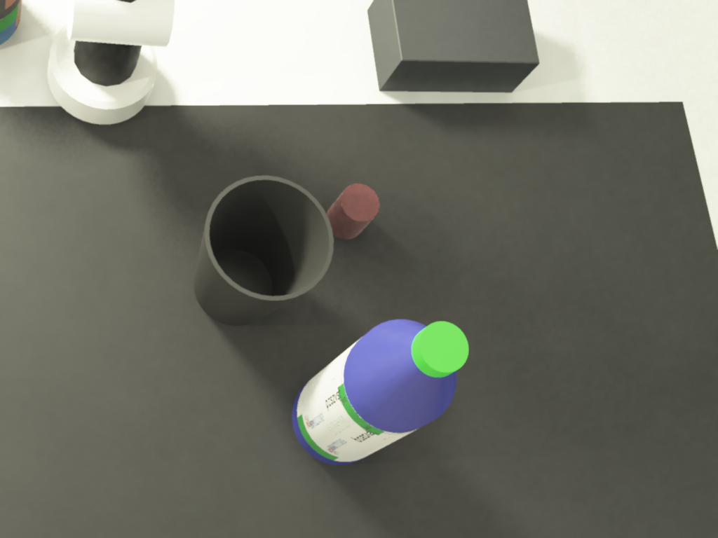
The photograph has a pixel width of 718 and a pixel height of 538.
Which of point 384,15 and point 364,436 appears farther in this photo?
point 384,15

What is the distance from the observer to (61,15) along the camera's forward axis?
926 mm

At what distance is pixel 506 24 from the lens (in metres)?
0.980

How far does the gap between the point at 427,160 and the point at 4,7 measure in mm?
343

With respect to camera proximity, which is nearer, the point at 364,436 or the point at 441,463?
the point at 364,436

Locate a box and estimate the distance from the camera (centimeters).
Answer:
[451,45], 95.8 centimeters

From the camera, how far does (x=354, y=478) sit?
88.5cm

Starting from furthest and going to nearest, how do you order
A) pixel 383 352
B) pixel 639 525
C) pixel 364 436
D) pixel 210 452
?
1. pixel 639 525
2. pixel 210 452
3. pixel 364 436
4. pixel 383 352

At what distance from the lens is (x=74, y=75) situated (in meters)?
0.877

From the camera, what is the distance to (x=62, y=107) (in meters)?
0.900

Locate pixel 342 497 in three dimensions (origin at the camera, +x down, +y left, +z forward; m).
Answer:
(0.164, 0.012, 0.878)

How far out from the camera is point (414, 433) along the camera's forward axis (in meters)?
0.910

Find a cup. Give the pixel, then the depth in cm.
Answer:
(261,249), 89.9 cm

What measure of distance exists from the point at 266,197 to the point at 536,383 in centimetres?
27.1

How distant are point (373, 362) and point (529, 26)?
0.376m

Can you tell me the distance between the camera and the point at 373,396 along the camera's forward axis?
0.740 metres

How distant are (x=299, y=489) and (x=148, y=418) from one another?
0.117m

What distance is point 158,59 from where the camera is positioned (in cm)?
94.0

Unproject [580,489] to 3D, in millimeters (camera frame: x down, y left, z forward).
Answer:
(169, -170, 937)
